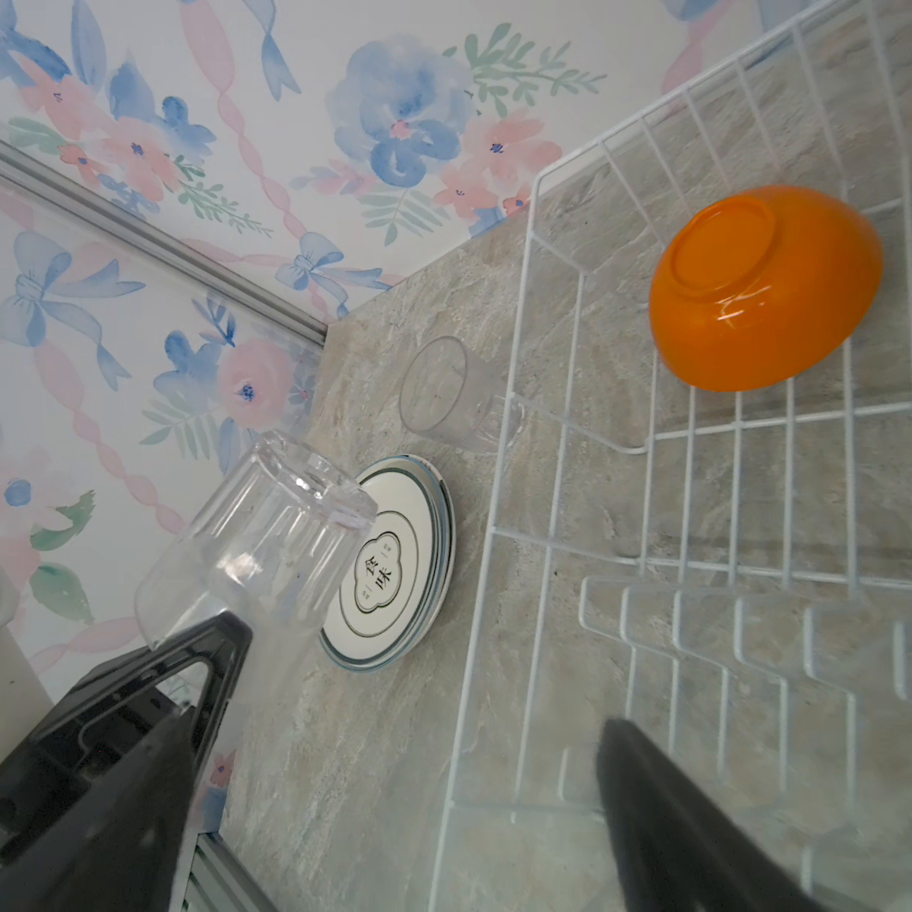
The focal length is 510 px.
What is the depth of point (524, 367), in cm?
48.4
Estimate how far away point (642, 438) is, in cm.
37.1
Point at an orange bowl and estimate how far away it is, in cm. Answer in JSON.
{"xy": [765, 283], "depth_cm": 26.4}
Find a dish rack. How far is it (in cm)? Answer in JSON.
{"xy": [841, 571], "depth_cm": 26.5}
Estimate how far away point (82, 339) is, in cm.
68.2
